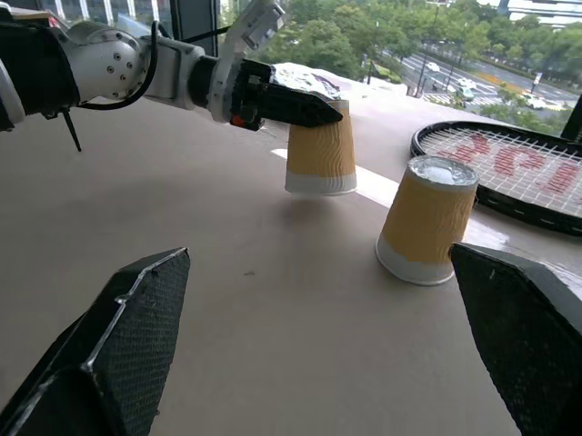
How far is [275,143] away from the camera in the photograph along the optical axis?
480mm

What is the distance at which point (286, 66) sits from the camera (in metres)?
0.662

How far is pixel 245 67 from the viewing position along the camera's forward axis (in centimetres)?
31.5

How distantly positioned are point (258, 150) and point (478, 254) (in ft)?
1.292

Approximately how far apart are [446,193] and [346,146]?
4.53 inches

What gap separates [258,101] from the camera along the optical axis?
0.317 metres

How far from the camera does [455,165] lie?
26.1cm

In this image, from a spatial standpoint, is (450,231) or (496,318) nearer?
(496,318)

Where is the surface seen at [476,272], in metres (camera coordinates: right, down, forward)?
(0.047, 0.013, 0.087)

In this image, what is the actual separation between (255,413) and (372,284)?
12.8 centimetres

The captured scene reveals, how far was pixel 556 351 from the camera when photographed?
62 millimetres

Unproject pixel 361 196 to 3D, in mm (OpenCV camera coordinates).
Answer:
(81, -23, 379)

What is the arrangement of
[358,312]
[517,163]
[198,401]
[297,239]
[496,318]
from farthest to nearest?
1. [517,163]
2. [297,239]
3. [358,312]
4. [198,401]
5. [496,318]

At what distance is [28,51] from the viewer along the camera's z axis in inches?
9.78

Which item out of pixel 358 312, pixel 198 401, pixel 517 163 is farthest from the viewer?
pixel 517 163

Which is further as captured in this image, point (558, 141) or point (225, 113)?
point (558, 141)

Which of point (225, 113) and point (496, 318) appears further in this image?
point (225, 113)

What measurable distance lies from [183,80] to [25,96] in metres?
0.124

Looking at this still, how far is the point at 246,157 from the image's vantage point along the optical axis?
1.441ft

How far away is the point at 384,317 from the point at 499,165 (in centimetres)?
30.0

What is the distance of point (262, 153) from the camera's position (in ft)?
1.482

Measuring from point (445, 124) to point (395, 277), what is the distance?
0.321 m

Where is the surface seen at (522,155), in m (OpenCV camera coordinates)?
(0.307, -0.081, 0.456)
